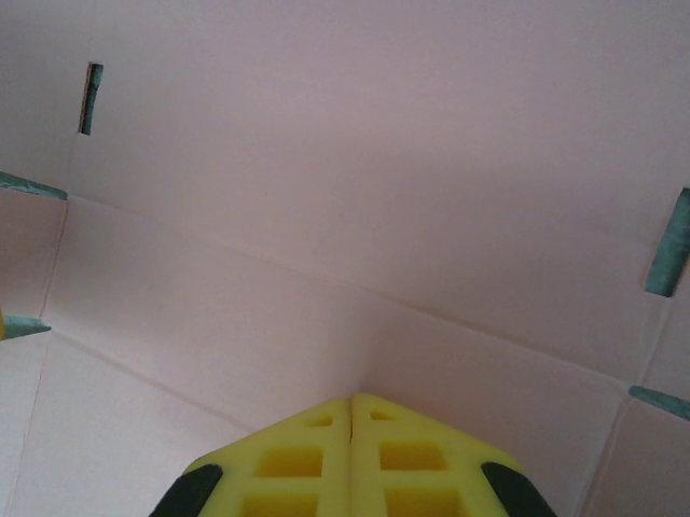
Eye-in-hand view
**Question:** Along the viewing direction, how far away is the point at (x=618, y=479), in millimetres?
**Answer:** ~81 millimetres

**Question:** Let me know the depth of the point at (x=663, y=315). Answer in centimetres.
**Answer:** ~7.9 centimetres

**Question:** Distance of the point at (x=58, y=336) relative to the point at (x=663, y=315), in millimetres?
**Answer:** ~153 millimetres

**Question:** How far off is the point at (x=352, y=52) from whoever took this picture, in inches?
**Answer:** ~3.8 inches

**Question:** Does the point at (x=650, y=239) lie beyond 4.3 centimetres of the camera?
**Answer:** Yes

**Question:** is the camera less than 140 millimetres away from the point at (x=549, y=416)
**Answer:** Yes

